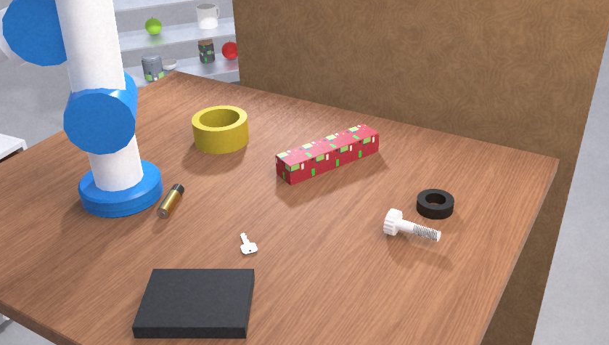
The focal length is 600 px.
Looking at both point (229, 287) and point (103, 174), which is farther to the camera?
point (103, 174)

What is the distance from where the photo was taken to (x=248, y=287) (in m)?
0.78

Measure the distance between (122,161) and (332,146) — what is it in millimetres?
350

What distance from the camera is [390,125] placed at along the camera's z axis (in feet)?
3.88

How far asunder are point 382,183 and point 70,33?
52.9 centimetres

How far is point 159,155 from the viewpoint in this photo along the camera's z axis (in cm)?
111.2

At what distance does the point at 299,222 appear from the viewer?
0.92m

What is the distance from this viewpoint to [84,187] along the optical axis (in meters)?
0.96

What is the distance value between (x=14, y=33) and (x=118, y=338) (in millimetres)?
432

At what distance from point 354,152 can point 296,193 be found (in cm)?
14.2

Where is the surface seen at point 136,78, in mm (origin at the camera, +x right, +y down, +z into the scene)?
(-738, -413, 2634)

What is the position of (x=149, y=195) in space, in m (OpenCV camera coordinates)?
(-0.247, 0.036, 0.959)

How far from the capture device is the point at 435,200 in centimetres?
95.4

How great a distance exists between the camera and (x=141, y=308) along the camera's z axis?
2.466 ft

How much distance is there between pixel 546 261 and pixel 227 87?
88.1 cm

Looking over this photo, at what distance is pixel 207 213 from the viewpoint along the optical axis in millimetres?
951

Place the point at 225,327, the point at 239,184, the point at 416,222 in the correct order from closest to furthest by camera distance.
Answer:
the point at 225,327
the point at 416,222
the point at 239,184

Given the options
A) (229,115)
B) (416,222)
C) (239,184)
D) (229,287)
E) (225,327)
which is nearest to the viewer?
(225,327)

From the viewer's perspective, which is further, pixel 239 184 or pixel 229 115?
pixel 229 115

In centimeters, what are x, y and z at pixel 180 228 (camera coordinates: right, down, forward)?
(-19.0, 8.6, 92.1)

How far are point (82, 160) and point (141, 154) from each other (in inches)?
4.18

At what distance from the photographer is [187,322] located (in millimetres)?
730
